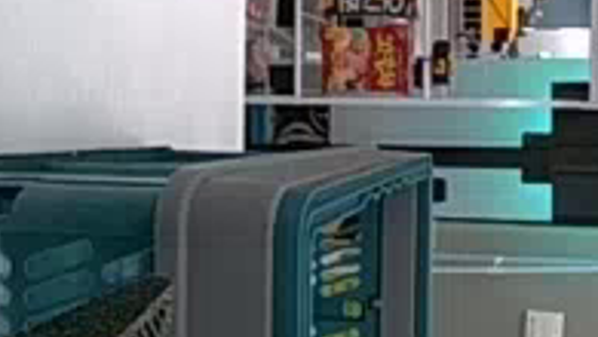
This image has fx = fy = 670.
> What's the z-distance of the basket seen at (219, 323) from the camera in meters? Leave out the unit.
0.27
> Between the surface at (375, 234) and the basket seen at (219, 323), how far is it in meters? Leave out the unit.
0.29
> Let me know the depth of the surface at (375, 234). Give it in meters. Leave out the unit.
0.54
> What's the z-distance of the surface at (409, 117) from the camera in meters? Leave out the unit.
2.25
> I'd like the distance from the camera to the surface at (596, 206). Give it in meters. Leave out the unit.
1.46
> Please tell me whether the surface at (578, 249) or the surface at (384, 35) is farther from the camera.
surface at (578, 249)
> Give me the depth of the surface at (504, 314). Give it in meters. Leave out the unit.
2.20
